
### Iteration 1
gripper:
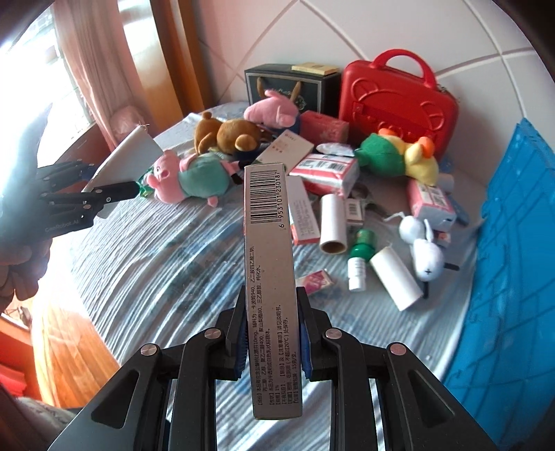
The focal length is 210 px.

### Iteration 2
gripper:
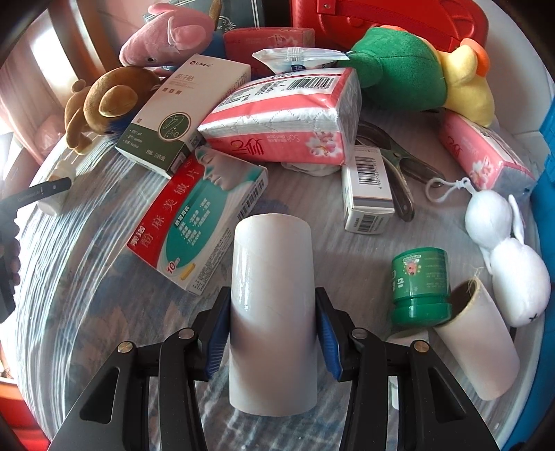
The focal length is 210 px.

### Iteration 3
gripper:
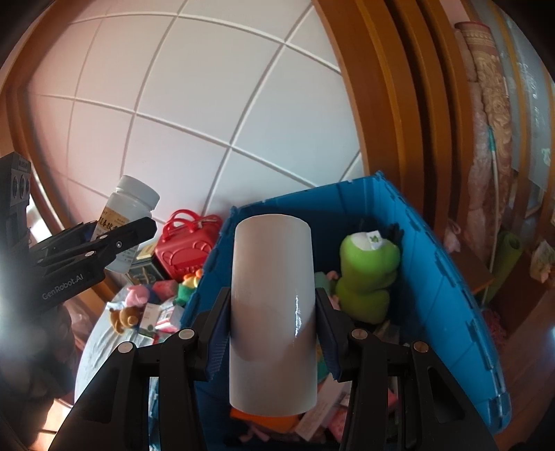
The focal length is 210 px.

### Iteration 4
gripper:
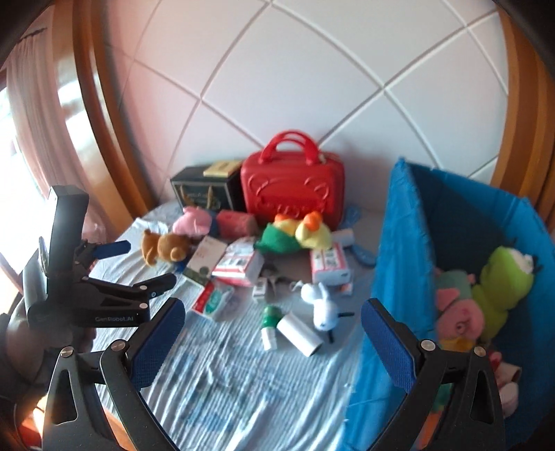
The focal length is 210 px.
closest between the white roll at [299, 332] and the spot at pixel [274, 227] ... the white roll at [299, 332]
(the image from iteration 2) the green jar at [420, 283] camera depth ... 94 mm
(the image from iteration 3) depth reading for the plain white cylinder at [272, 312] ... 91 mm
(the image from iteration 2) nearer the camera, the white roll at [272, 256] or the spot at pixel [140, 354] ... the spot at pixel [140, 354]
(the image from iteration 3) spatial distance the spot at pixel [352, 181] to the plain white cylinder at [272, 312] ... 482 mm
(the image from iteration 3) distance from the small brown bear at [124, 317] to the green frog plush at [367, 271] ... 863 mm
